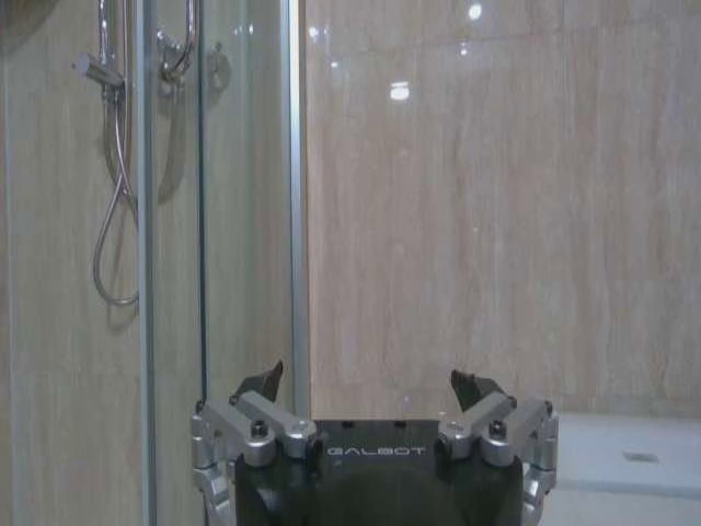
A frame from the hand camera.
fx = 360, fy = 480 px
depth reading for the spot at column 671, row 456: 0.52 meters.
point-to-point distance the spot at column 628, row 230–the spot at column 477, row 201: 0.32 meters.
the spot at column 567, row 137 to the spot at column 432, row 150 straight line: 0.29 meters.
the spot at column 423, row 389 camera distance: 0.82 meters.
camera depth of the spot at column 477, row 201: 0.79 meters.
